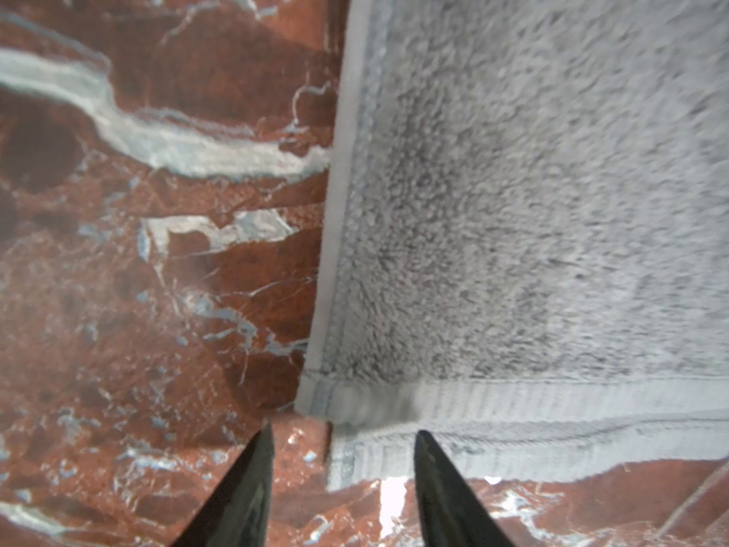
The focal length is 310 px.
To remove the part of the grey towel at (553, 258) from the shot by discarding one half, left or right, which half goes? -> Right
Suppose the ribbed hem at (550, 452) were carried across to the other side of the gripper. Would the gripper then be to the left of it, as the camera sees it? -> No
